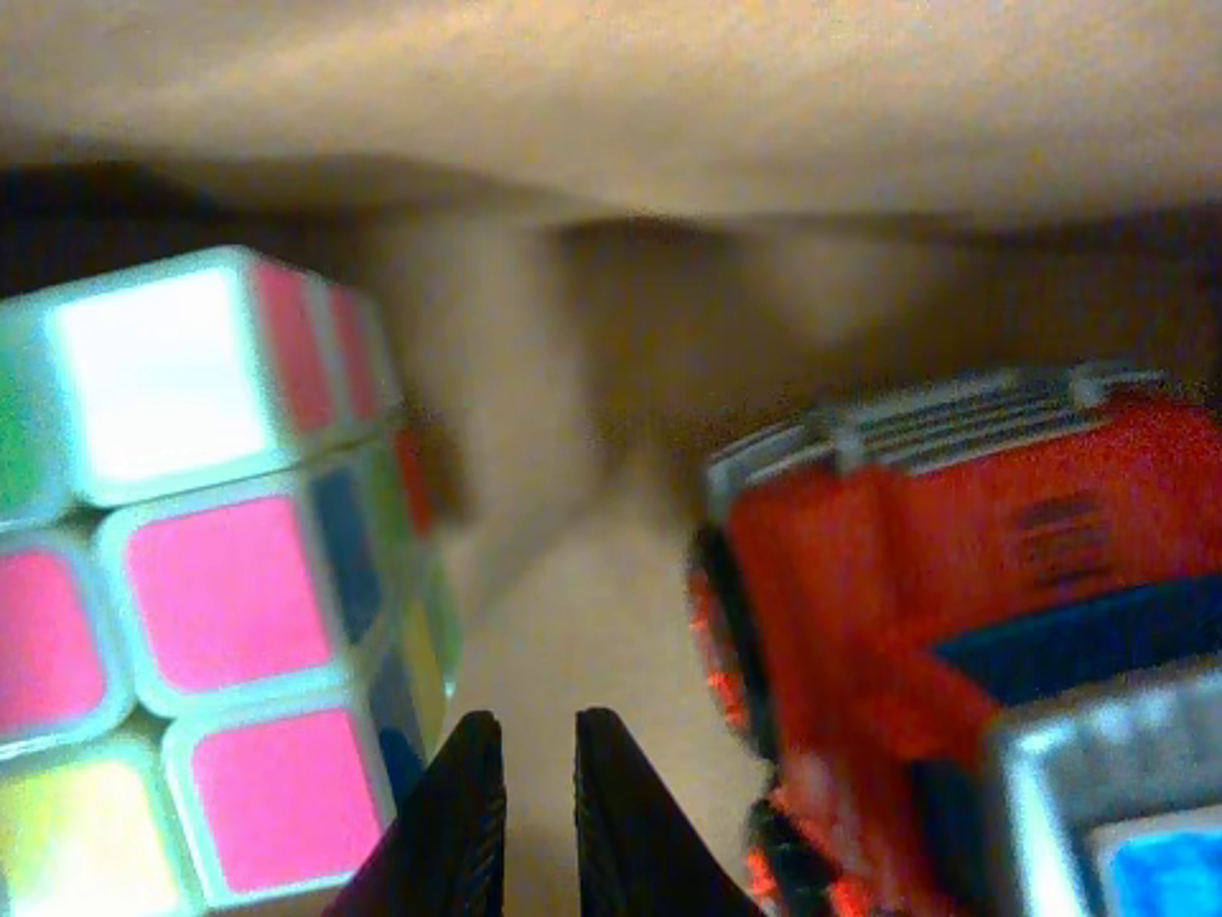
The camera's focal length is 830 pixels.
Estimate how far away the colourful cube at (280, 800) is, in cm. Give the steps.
Actual size ≈ 2.0 cm
Endpoints: (181, 816), (387, 783)
Size in the image = √((387 - 181)² + (816 - 783)²) = 209 px
Distance = focal length × actual size / size in the image = 830 × 2.0 / 209 = 7.9 cm
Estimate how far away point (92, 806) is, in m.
0.078
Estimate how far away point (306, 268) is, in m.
0.124
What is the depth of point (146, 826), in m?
0.078
